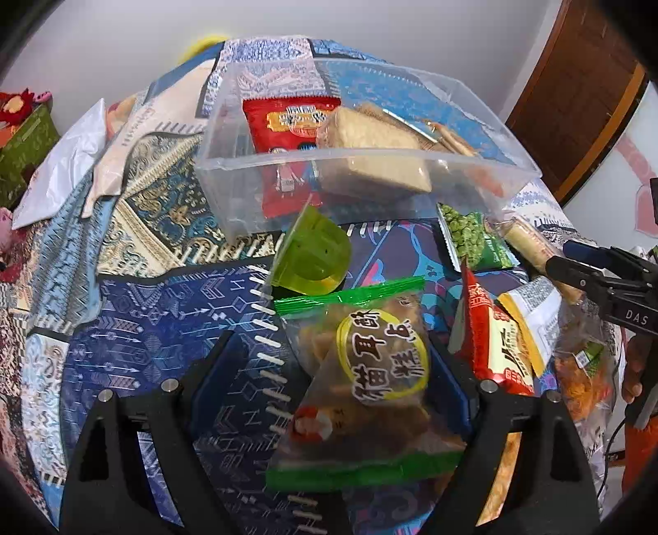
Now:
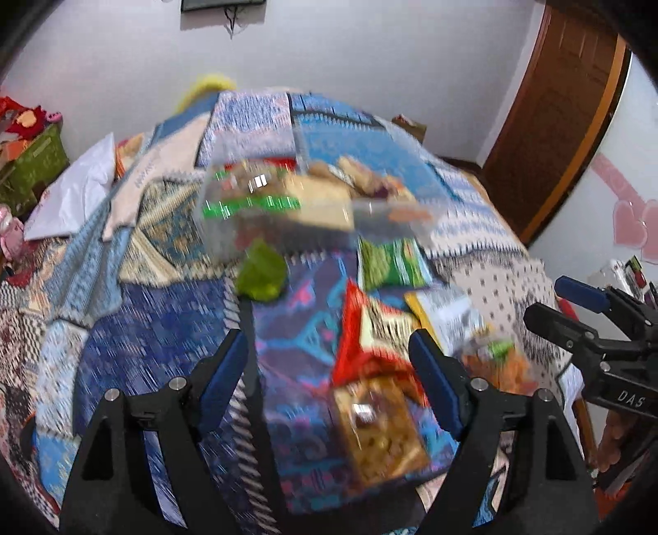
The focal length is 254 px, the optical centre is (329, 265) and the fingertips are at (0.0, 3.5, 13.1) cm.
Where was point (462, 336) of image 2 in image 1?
[557, 338]
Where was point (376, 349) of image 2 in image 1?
[511, 378]
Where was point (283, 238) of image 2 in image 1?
[332, 201]
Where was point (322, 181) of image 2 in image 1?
[381, 123]
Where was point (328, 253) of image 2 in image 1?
[394, 224]
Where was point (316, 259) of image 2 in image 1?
[379, 232]
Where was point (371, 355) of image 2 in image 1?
[504, 386]
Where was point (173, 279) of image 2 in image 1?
[169, 266]
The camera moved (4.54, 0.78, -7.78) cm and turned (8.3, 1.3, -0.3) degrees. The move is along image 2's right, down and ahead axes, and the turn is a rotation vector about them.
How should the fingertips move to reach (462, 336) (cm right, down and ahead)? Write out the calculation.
In image 1: (557, 338)
Lens distortion: too large to triangulate
Depth by eye: about 19.6 cm
Right of the camera: about 11.7 cm
Down from the camera: about 6.3 cm
From the fingertips = (right, down, depth) - fingertips = (11.7, 6.3, 19.6) - (0.0, 3.5, 13.1) = (11.7, 2.8, 6.5) cm
Between the fingers? no
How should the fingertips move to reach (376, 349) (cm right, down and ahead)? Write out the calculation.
In image 1: (511, 378)
Lens distortion: too large to triangulate
Depth by eye: about 15.2 cm
Right of the camera: about 3.0 cm
Down from the camera: about 5.3 cm
From the fingertips = (right, down, depth) - fingertips = (3.0, 5.3, 15.2) - (0.0, 3.5, 13.1) = (3.0, 1.8, 2.1) cm
Between the fingers? no
